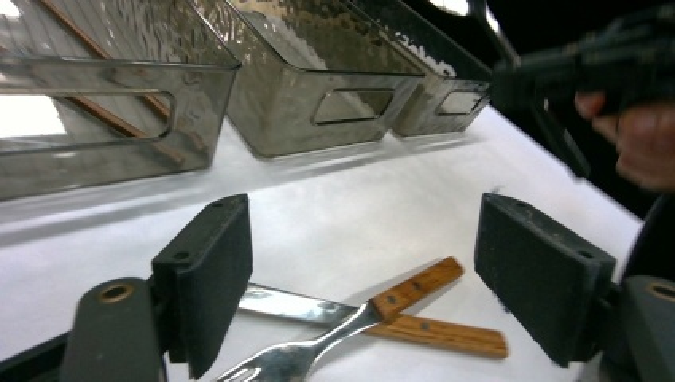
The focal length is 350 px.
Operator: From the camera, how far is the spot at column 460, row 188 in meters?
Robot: 0.352 m
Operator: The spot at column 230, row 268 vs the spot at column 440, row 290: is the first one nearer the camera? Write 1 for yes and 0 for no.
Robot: 1
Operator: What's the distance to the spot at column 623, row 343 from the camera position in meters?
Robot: 0.062 m
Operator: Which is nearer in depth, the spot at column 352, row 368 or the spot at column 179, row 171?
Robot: the spot at column 352, row 368
